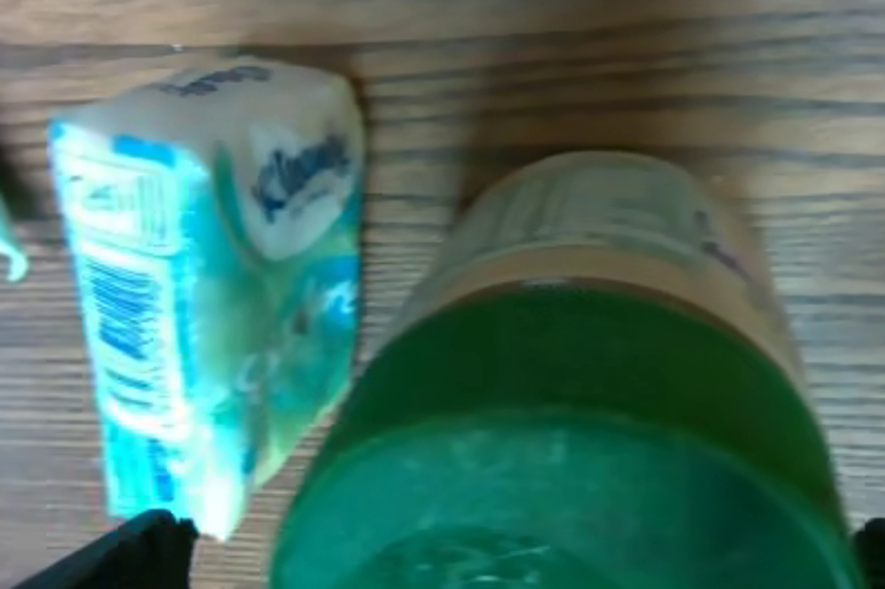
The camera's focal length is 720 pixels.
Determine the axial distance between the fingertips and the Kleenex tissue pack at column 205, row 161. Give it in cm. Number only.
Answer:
2.2
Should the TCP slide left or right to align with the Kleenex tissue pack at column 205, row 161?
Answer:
left
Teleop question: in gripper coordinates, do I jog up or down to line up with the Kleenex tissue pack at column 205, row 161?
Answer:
up
